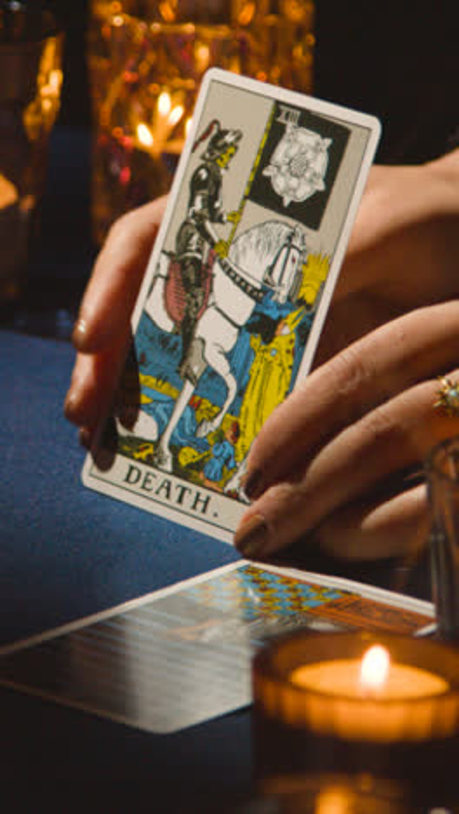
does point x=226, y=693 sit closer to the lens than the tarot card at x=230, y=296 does yes
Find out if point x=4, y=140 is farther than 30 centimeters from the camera yes
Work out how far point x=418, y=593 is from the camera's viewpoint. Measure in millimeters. I'd estimate 484 millimeters.
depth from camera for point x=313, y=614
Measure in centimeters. Somewhere near 47.0 centimeters.
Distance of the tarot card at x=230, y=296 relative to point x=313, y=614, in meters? 0.117 meters or so.
